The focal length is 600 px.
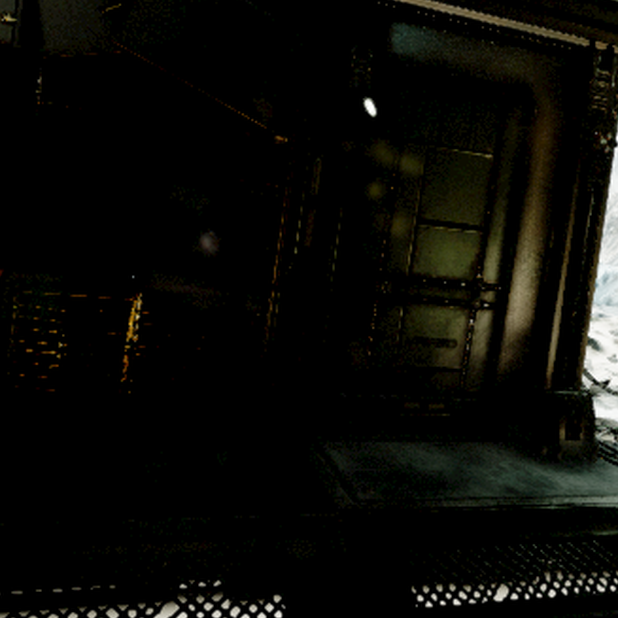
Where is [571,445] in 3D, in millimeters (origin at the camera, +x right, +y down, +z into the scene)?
(1720, 843, 4168)

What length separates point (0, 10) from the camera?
2.91 metres

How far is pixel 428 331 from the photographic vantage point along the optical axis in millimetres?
4122

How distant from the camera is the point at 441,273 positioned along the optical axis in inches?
159

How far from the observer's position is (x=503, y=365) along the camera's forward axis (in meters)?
4.33

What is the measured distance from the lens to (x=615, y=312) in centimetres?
1827

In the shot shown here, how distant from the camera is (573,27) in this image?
148 inches

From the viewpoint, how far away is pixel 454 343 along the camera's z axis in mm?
4204

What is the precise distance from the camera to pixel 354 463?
3644mm

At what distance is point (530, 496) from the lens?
11.7 ft

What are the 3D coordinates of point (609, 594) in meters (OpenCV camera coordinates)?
(1.52, 1.40, 3.35)
